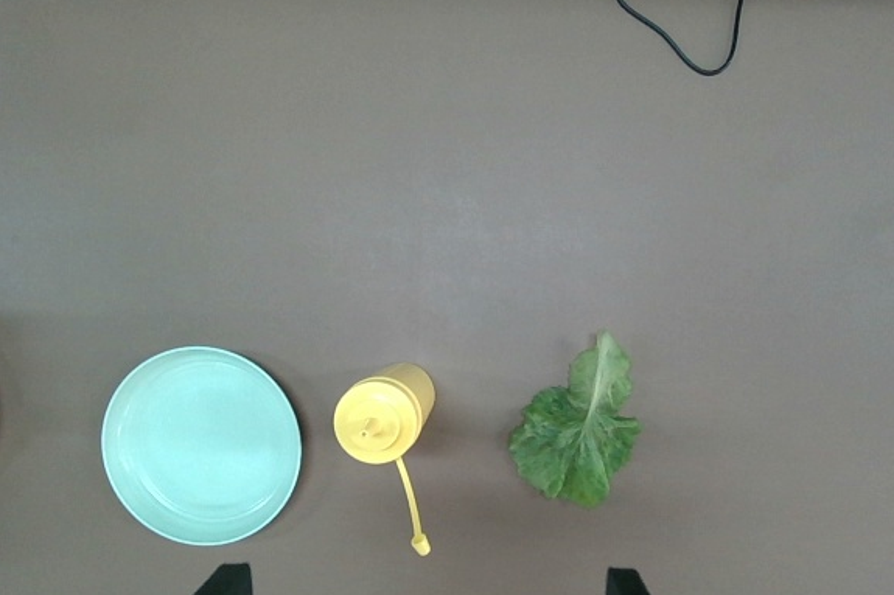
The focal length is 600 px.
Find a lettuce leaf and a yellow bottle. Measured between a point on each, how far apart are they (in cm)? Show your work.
Lettuce leaf: pixel (577, 431), depth ≈ 58.1 cm
Yellow bottle: pixel (384, 415), depth ≈ 43.6 cm
Difference across the image ≈ 16.6 cm
Depth difference = 58.1 − 43.6 = 14.5 cm
Straight-line distance = √(difference across the image² + depth difference²) = √(16.6² + 14.5²) = 22.0 cm
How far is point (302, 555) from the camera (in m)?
0.617
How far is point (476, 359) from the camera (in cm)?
60.0
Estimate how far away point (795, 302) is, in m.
0.589
